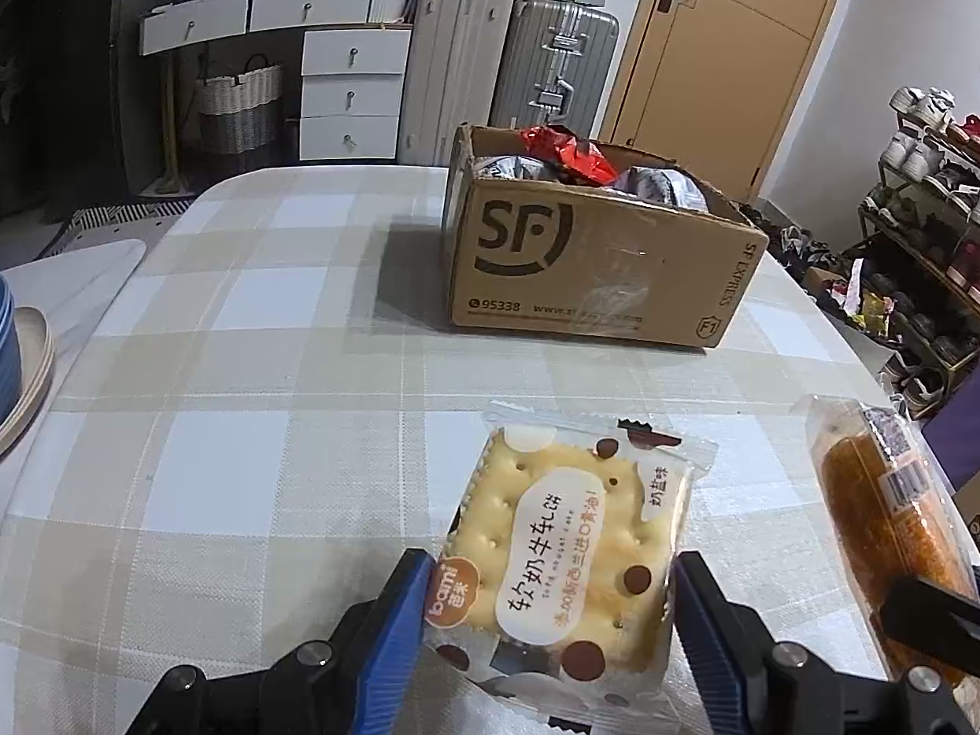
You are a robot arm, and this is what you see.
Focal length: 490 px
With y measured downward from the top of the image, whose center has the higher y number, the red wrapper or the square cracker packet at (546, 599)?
the square cracker packet
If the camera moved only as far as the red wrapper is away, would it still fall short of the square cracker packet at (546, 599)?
no
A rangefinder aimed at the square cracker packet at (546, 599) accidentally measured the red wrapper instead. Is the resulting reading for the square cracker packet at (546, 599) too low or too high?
too high
